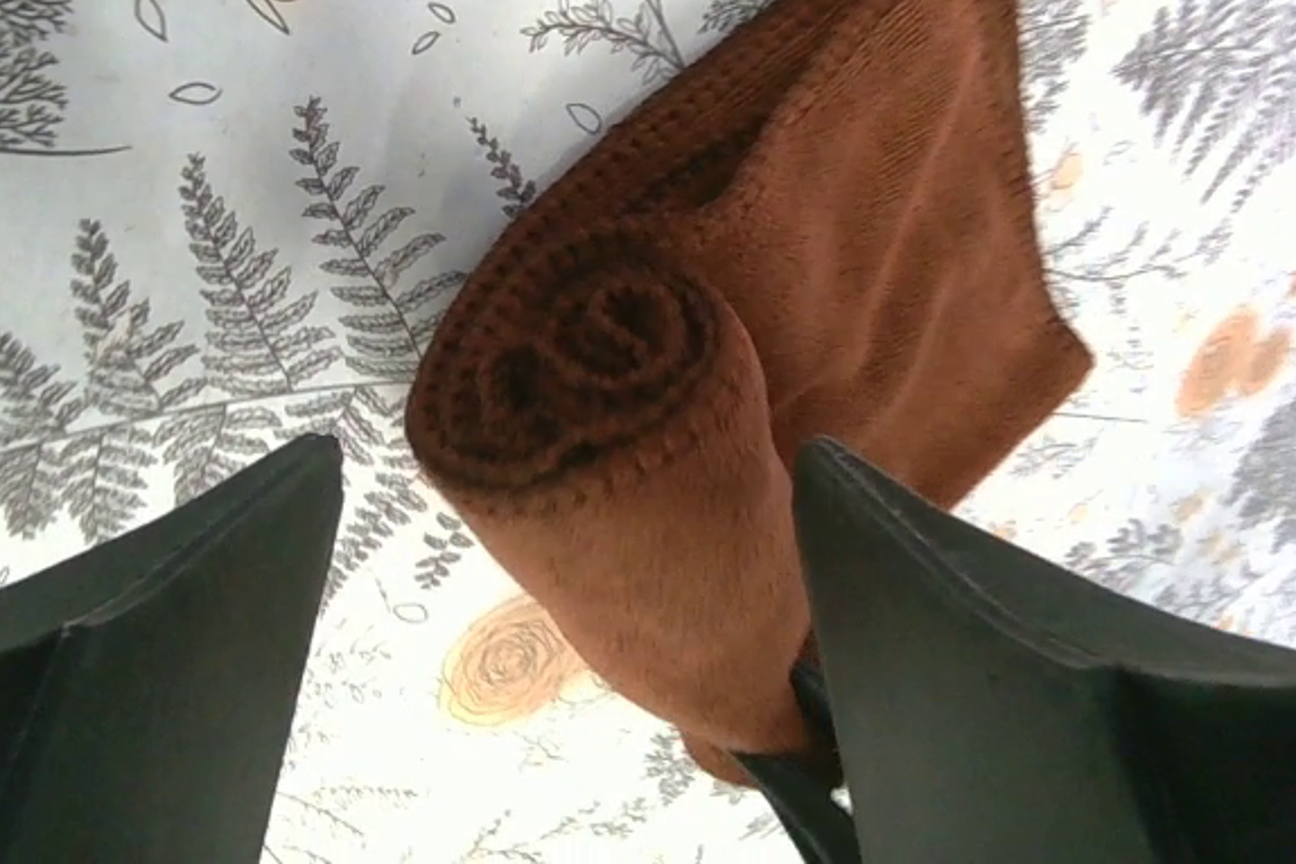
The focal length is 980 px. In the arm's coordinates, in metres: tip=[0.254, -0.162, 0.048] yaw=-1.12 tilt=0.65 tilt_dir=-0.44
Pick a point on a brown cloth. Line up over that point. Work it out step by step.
Brown cloth: pixel (759, 287)
Going straight down, the gripper lands at: (522, 415)
Error right in the picture ~ 0.061 m
Error up in the picture ~ 0.003 m
Picture right, in the arm's axes = (cos(yaw), sin(yaw)) = (cos(-1.12), sin(-1.12)) = (0.436, -0.900)
Picture up, in the arm's axes = (-sin(yaw), cos(yaw)) = (0.900, 0.436)
Move = error right * picture right + error up * picture up = 0.061 * (0.436, -0.900) + 0.003 * (0.900, 0.436) = (0.029, -0.054) m
Target = tip + move = (0.254, -0.162) + (0.029, -0.054) = (0.283, -0.216) m
Length of the move = sqrt(0.029**2 + (-0.054)**2) = 0.061 m
Lined up already (within 0.02 m)? 0.061 >= 0.02, so no
